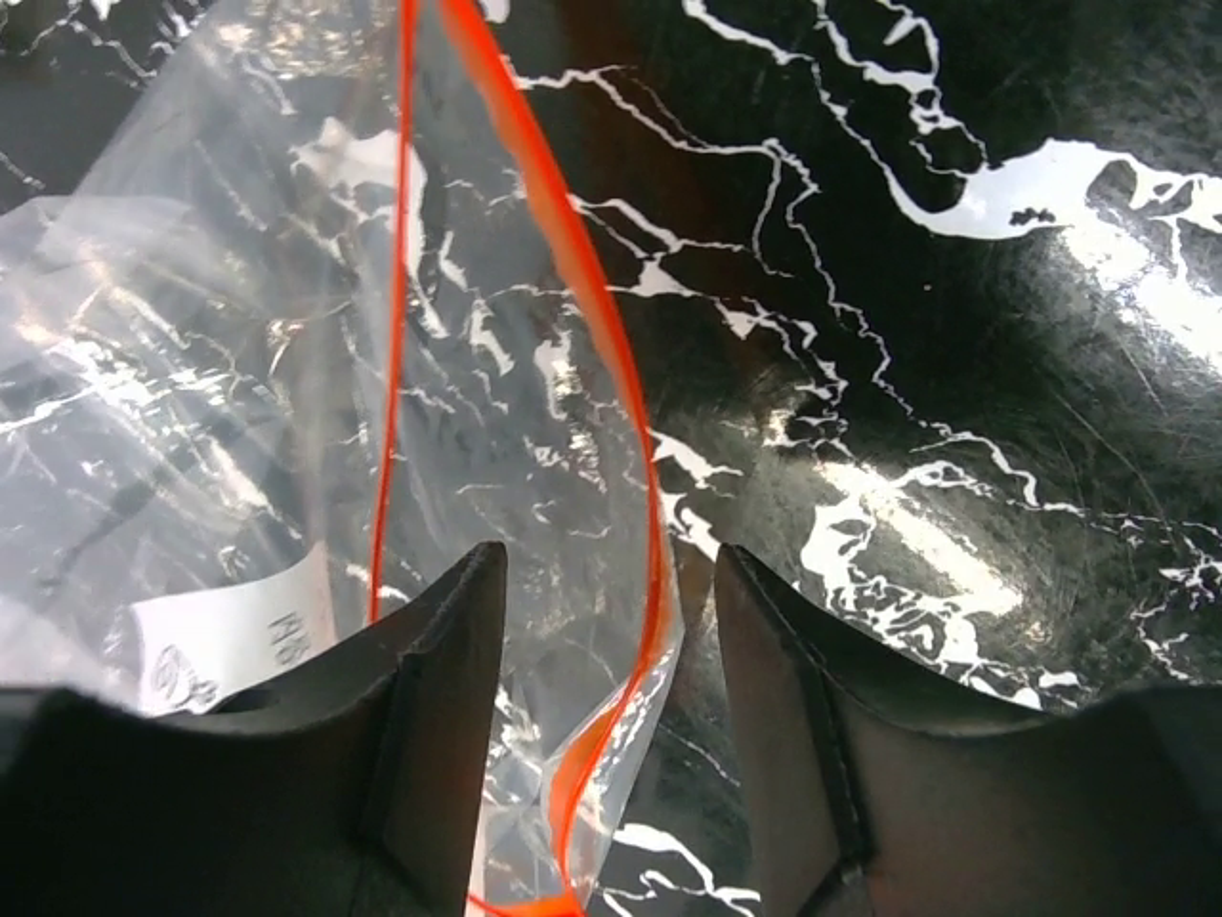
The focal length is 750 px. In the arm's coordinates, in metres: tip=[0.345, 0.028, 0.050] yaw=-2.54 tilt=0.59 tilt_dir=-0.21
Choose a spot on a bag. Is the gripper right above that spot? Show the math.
Bag: pixel (264, 425)
Where the gripper would land: (680, 480)
Offset right in the picture ≈ -0.137 m
Offset up in the picture ≈ -0.007 m (measured in the arm's xy plane; from this camera angle, the point appears above the landing spot)
Picture right, in the arm's axes = (cos(yaw), sin(yaw)) = (cos(-2.54), sin(-2.54)) = (-0.824, -0.566)
Picture up, in the arm's axes = (-sin(yaw), cos(yaw)) = (0.566, -0.824)
Move = offset right · picture right + offset up · picture up = -0.137 · (-0.824, -0.566) + (-0.007) · (0.566, -0.824) = (0.109, 0.083) m
New position = tip + move = (0.345, 0.028) + (0.109, 0.083) = (0.454, 0.111) m
Distance to move = √(0.109² + 0.083²) = 0.137 m
Lined up (within 0.02 m)? 0.137 ≥ 0.02, so no
